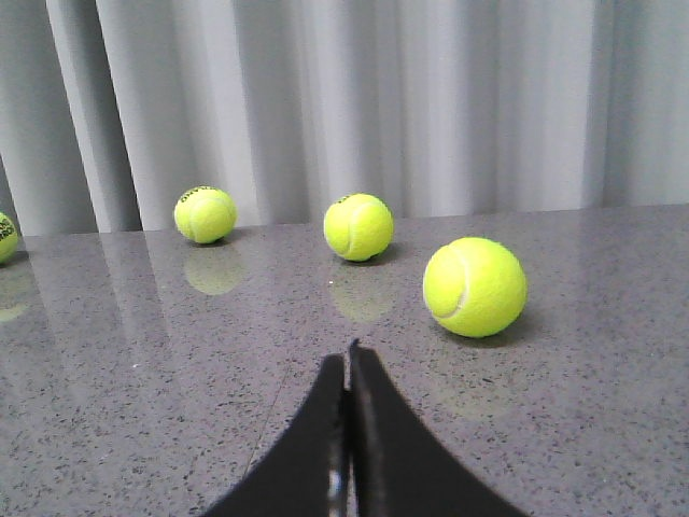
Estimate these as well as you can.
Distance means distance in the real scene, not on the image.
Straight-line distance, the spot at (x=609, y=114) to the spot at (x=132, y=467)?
roughly 62.4 centimetres

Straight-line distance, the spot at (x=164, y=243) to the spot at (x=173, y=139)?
roughly 13.7 centimetres

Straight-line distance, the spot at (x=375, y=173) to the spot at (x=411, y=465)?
roughly 62.2 centimetres

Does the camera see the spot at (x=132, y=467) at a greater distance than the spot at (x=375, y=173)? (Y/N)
N

